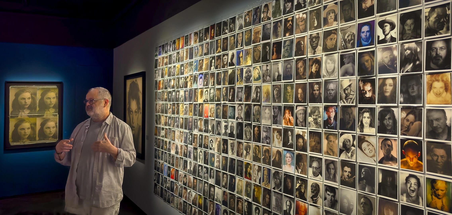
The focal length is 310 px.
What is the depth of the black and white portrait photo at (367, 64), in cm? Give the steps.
Edges: (366, 51), (365, 75)
Real size ≈ 14.2 cm
Size in pixels = √((366 - 365)² + (75 - 51)²) = 24 px
Distance from the camera = focal length × real size / size in pixels = 310 × 14.2 / 24 = 183.4 cm
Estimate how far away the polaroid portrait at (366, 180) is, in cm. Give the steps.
Edges: (367, 166), (366, 191)
Real size ≈ 15.0 cm
Size in pixels = √((367 - 366)² + (191 - 166)²) = 25 px
Distance from the camera = focal length × real size / size in pixels = 310 × 15.0 / 25 = 186.0 cm
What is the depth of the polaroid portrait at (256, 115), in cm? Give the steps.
Edges: (256, 104), (256, 122)
Real size ≈ 15.6 cm
Size in pixels = 122 - 104 = 18 px
Distance from the camera = focal length × real size / size in pixels = 310 × 15.6 / 18 = 268.7 cm
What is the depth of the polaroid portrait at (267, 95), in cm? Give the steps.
Edges: (266, 84), (266, 103)
Real size ≈ 15.1 cm
Size in pixels = 103 - 84 = 19 px
Distance from the camera = focal length × real size / size in pixels = 310 × 15.1 / 19 = 246.4 cm
